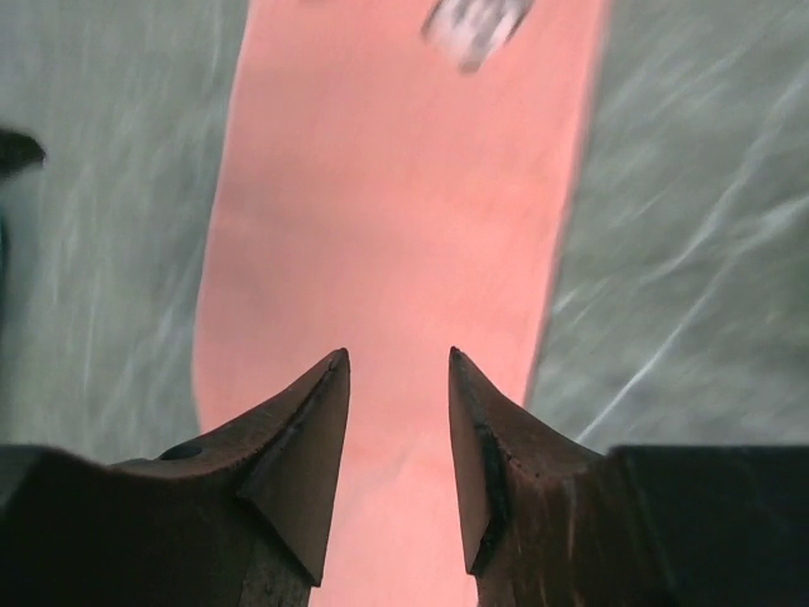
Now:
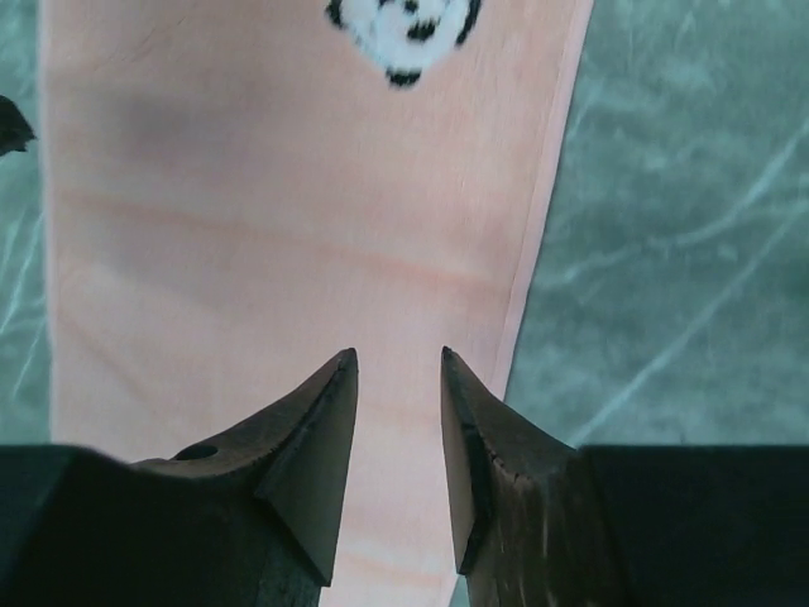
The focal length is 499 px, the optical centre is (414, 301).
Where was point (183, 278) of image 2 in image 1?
[281, 313]
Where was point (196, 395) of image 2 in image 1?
hidden
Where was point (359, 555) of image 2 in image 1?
[394, 553]
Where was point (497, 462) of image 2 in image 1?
on the gripper
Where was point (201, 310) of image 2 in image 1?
[290, 336]
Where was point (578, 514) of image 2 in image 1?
on the gripper
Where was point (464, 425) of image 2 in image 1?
on the gripper
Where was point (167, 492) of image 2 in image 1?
on the gripper
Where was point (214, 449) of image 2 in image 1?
on the gripper
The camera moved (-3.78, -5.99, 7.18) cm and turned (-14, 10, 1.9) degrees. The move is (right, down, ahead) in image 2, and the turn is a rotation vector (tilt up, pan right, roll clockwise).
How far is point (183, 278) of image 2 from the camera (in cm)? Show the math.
Same point in image 1: (281, 313)
Lens distortion: small
Corrected for the turn = (281, 313) rotated by (14, -10, -1.9) degrees = (175, 192)
Parallax in y = 192 - 278 = -86 px
Pixels from centre = 192 - 301 = -109 px
Depth = (focal length * move down - pixels from centre * move ahead) / parallax = (499 * (-5.99) - (-109) * 7.18) / (-86) = (-2989.01 - (-782.62)) / (-86) = -2206.39 / (-86) = 25.7 cm
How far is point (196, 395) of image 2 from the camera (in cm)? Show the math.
Same point in image 1: hidden, so can't triangulate
Estimated depth ≈ 27.4 cm
